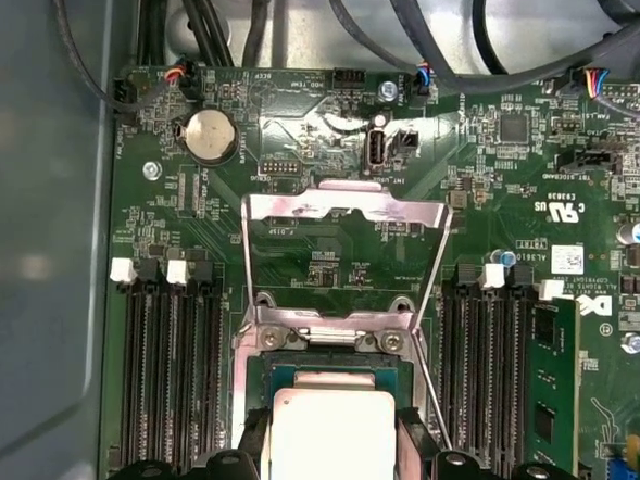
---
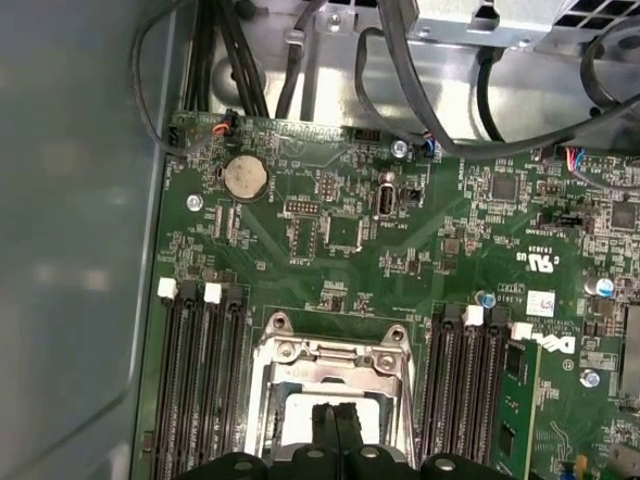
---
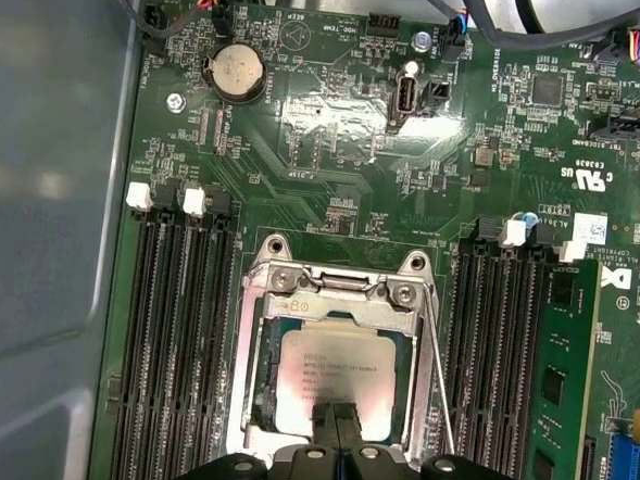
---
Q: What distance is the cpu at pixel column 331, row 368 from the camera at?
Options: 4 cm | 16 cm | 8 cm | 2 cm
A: 16 cm
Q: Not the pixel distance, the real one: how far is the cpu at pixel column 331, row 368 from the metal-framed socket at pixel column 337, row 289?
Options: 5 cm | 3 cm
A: 3 cm
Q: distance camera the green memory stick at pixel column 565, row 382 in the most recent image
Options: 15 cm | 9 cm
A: 15 cm
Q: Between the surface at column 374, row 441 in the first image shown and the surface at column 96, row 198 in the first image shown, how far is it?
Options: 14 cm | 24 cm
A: 14 cm
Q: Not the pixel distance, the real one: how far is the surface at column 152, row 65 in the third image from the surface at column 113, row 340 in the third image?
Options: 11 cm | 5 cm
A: 11 cm
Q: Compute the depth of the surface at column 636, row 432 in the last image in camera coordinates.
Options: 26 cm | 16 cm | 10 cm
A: 16 cm
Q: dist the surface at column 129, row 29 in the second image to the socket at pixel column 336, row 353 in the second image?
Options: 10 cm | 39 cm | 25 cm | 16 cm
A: 16 cm
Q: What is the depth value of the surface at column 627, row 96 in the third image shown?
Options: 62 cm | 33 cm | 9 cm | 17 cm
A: 17 cm
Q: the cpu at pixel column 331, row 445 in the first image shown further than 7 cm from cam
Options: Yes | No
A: Yes
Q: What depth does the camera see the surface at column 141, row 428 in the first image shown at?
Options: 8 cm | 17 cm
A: 17 cm
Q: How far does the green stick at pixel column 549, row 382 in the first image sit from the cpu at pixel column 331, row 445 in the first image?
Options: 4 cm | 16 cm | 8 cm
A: 8 cm
